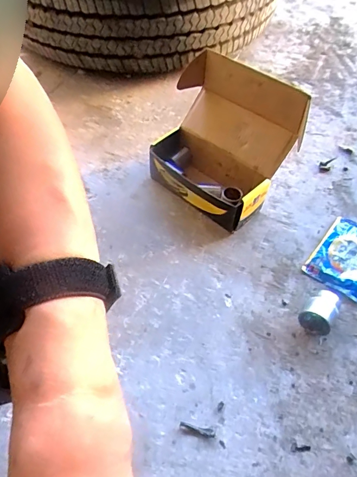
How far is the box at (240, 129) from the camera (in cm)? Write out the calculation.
Edges: (262, 71), (199, 211)
Physical size ≈ 22.6 cm
Apparent size = √((262 - 199)² + (211 - 71)²) = 154 px
Focal length ≈ 390 px
Distance from the camera = focal length · physical size / apparent size = 390 · 22.6 / 154 = 57.2 cm
